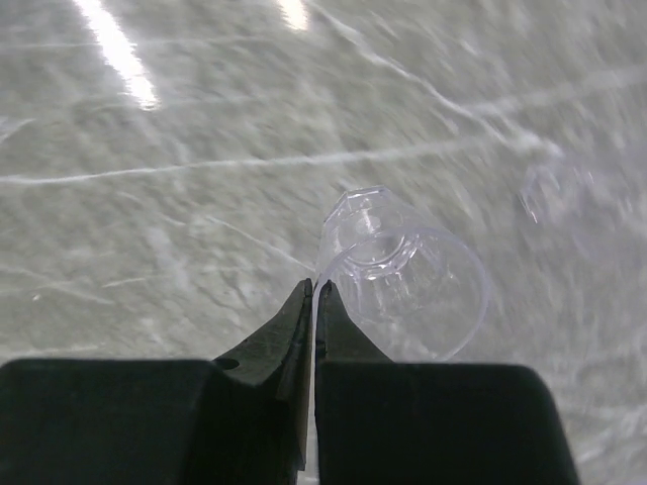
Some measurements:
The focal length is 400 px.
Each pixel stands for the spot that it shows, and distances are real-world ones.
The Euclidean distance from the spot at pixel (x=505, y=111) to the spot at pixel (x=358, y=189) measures 11 cm.
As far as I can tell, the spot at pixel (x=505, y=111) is 26 cm from the camera.
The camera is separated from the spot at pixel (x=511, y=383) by 3 cm.
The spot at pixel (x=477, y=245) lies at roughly 29 cm from the camera.
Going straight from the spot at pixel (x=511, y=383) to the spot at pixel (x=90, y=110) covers 28 cm.
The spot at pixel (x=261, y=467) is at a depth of 6 cm.
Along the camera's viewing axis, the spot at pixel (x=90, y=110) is 24 cm out.
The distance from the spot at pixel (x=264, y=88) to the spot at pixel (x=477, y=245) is 19 cm.
